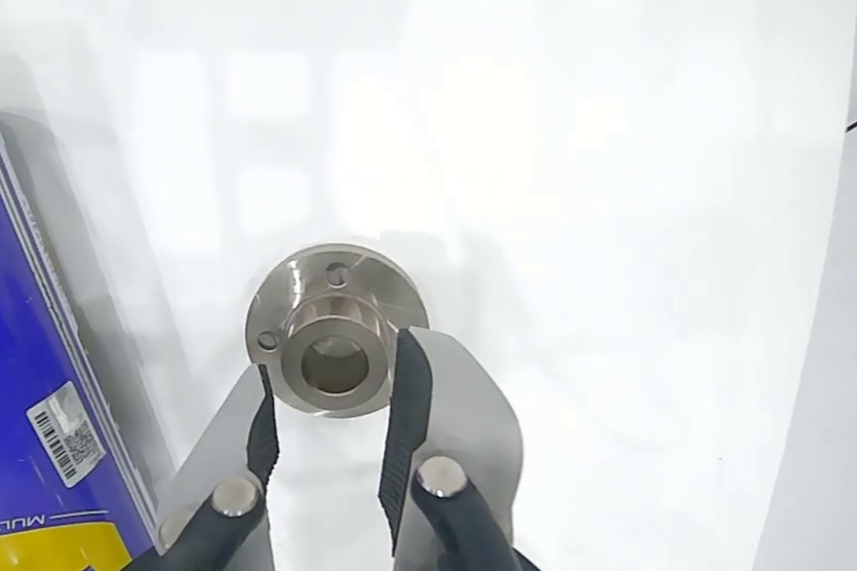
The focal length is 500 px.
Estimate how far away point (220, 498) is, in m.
0.083
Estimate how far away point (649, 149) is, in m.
0.132
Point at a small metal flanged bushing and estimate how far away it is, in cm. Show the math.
Position in the image: (332, 314)
Endpoints: (291, 407), (372, 251)
Apparent span = √((372 - 291)² + (407 - 251)²) = 176 px
True span ≈ 5.0 cm
Depth = focal length × true span / apparent span = 500 × 5.0 / 176 = 14.2 cm
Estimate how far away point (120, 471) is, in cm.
14.9
